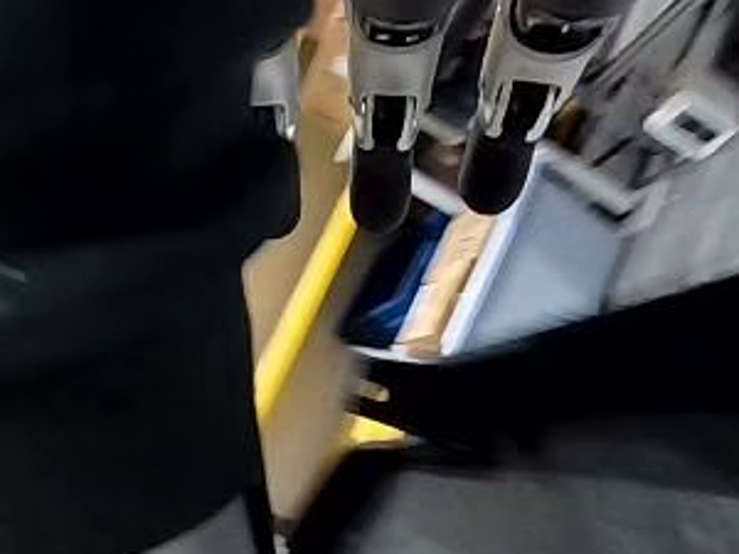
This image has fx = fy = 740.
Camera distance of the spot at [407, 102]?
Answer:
Relative to the camera, the spot at [407, 102] sits at a depth of 15.9 centimeters.
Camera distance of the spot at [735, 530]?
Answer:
Relative to the camera, the spot at [735, 530] sits at a depth of 15.3 centimeters.
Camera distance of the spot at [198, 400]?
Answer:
Relative to the camera, the spot at [198, 400] sits at a depth of 6.2 centimeters.
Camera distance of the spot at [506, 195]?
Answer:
Relative to the camera, the spot at [506, 195] sits at a depth of 17.9 centimeters.
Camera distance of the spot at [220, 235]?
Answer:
Relative to the camera, the spot at [220, 235] sits at a depth of 6.1 centimeters.
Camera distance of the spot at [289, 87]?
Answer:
Relative to the camera, the spot at [289, 87] sits at a depth of 14.3 centimeters.
